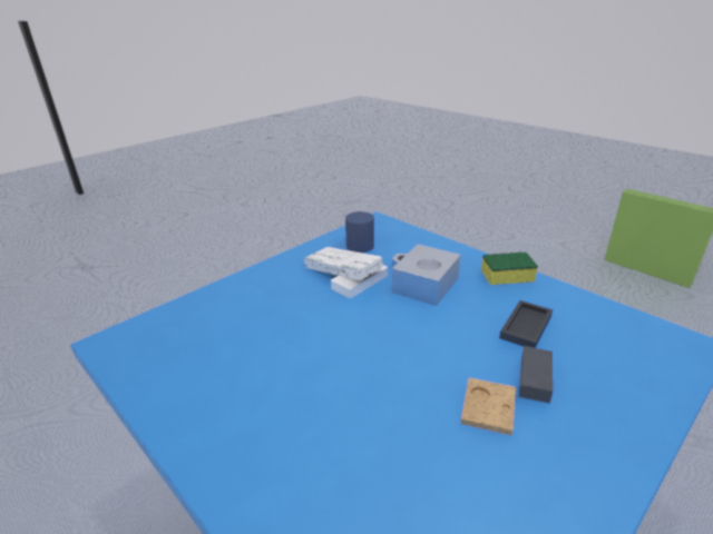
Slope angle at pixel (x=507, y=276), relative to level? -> 89 deg
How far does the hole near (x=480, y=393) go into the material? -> 6 mm
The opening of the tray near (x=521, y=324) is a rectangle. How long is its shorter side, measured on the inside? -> 42 mm
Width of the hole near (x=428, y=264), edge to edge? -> 44 mm
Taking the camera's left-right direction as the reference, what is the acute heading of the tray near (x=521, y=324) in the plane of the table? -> 57 deg
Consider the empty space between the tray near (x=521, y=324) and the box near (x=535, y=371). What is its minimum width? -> 23 mm
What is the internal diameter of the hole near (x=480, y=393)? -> 25 mm
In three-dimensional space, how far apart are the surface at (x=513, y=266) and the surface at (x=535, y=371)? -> 270 mm
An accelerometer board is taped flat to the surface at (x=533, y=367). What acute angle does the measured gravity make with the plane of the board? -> 90 deg
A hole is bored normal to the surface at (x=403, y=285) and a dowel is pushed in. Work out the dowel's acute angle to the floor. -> 0 deg
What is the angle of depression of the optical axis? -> 30 deg
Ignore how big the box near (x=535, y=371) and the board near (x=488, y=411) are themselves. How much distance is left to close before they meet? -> 5 mm
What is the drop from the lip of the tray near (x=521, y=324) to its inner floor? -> 8 mm
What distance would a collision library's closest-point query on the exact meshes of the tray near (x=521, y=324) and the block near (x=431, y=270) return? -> 123 mm
